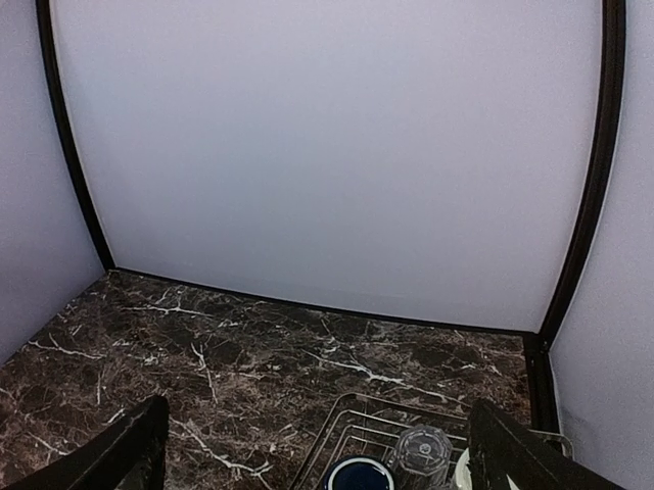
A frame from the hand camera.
Question: Tell me the end-effector-frame translation to the dark blue cup near (353, 472).
Answer: right 0.037 m, down 0.266 m, forward 0.121 m

